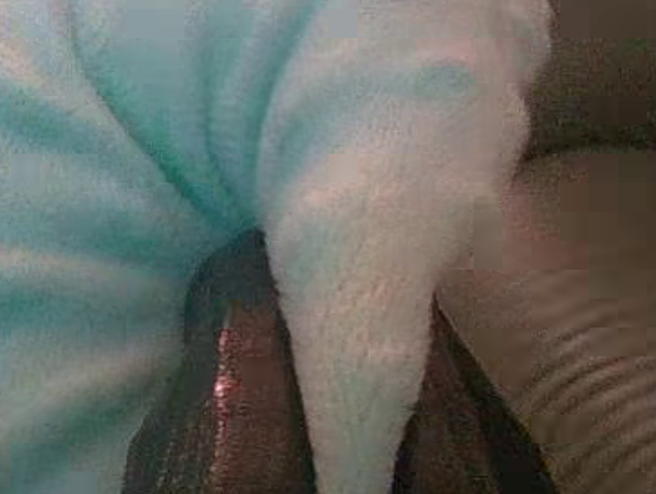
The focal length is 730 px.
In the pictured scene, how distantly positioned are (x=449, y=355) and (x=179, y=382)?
25 mm

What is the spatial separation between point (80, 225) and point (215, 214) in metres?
0.02

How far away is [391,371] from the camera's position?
2.55 inches

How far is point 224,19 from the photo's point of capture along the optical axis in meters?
0.10

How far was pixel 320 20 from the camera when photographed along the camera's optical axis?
0.303 feet

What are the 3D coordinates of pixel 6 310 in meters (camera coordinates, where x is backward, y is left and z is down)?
(-0.085, 0.039, 0.008)

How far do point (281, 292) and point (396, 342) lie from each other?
0.01 meters

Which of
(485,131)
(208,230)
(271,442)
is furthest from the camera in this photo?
(208,230)

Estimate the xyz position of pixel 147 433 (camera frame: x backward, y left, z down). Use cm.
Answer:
(-6.6, 1.7, 1.7)

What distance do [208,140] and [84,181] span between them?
0.02 meters

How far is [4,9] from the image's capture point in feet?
0.35

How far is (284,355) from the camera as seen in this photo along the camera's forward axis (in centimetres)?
6.7

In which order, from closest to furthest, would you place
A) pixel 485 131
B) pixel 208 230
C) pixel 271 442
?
1. pixel 271 442
2. pixel 485 131
3. pixel 208 230

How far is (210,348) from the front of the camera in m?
0.07

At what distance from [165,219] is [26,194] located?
19 millimetres

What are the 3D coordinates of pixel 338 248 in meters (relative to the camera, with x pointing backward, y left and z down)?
(-0.068, -0.001, 0.000)

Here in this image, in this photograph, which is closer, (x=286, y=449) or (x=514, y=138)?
(x=286, y=449)

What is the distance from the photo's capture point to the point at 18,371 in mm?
82

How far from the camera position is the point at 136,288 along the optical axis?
95 millimetres

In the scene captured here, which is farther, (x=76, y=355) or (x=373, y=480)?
(x=76, y=355)

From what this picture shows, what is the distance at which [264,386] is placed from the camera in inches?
2.51

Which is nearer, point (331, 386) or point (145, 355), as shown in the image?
point (331, 386)
